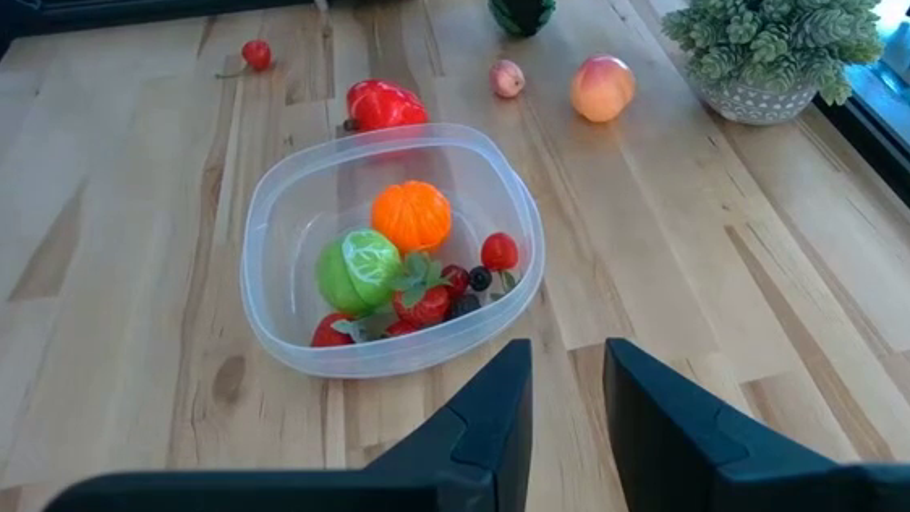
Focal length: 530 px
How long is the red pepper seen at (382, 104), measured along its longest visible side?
My estimate is 2.1 inches.
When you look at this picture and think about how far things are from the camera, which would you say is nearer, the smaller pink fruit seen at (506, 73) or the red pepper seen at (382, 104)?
Closer: the red pepper
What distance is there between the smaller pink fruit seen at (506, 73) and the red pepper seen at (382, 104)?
I'd say 4.7 inches.
